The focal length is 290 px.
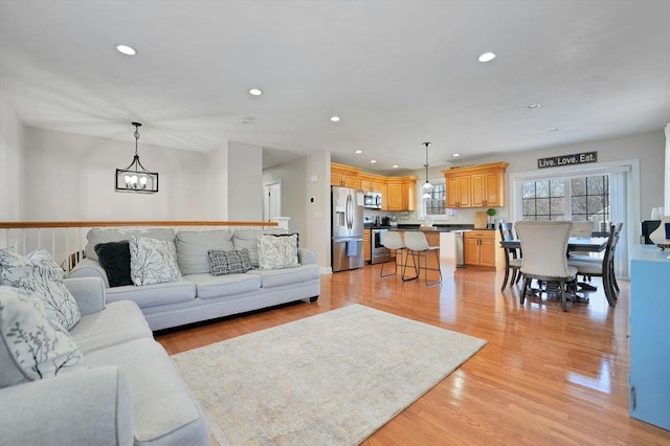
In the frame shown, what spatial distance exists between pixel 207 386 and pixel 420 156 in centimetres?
599

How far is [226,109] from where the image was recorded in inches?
149

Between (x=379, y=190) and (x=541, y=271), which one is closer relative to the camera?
(x=541, y=271)

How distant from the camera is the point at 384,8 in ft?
6.58

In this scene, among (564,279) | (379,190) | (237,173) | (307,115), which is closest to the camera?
(564,279)

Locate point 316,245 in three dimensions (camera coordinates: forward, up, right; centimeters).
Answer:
(621, -48, -39)

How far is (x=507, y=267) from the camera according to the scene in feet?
13.8

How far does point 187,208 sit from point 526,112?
6.11 meters

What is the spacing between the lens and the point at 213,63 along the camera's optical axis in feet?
8.87

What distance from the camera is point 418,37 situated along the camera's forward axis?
7.60 ft

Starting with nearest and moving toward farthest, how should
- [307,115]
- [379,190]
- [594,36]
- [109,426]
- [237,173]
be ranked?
1. [109,426]
2. [594,36]
3. [307,115]
4. [237,173]
5. [379,190]

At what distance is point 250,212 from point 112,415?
498 cm

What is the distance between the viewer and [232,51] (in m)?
2.53

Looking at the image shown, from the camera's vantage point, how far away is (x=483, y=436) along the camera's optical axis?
142 cm

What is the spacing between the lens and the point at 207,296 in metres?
2.90

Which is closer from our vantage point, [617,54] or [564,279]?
[617,54]

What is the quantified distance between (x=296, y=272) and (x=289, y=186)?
3.75m

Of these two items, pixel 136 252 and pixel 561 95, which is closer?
pixel 136 252

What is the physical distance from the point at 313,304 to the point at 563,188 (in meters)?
5.53

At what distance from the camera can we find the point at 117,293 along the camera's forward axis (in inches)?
97.9

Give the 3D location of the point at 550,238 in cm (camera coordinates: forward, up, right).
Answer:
(328, -17, 244)

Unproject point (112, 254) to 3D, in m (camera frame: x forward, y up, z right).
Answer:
(2.66, -0.29, -2.05)

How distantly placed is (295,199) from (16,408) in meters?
6.18
